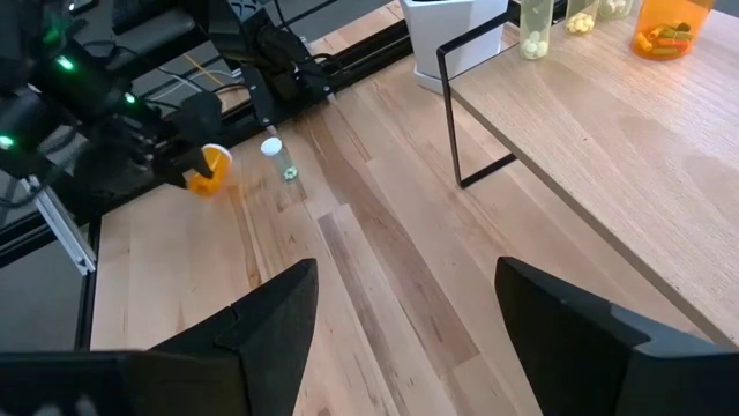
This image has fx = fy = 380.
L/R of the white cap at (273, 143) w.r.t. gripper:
left
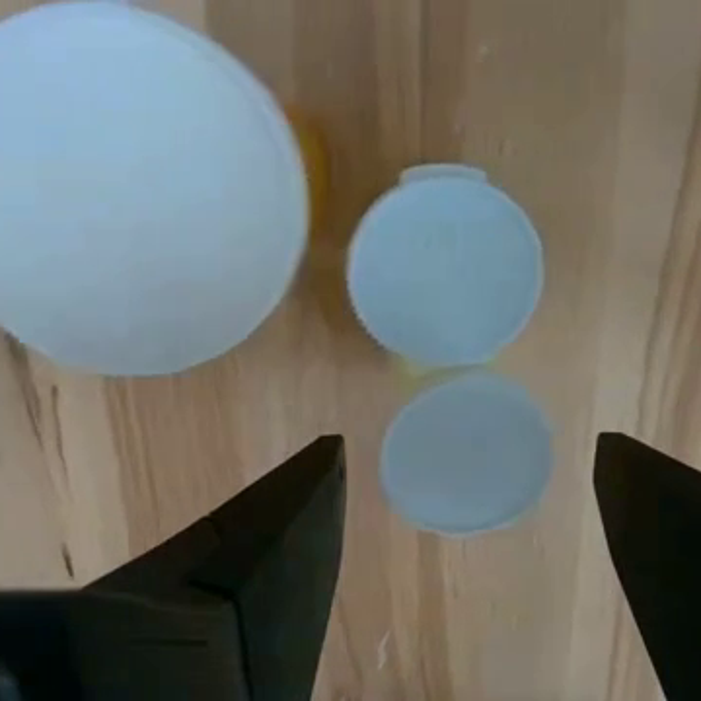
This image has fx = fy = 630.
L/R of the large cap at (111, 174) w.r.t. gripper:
left
